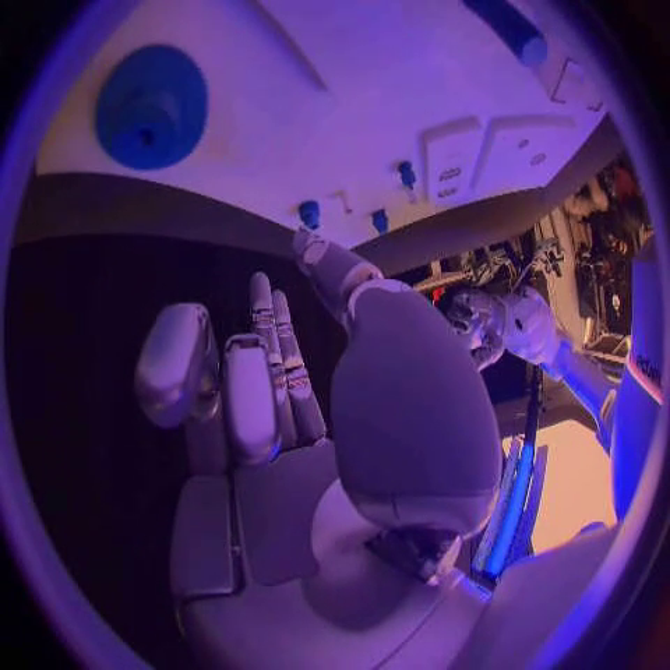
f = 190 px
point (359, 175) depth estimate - 5.9 inches
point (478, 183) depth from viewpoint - 6.3 inches
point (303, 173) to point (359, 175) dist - 2.1 inches
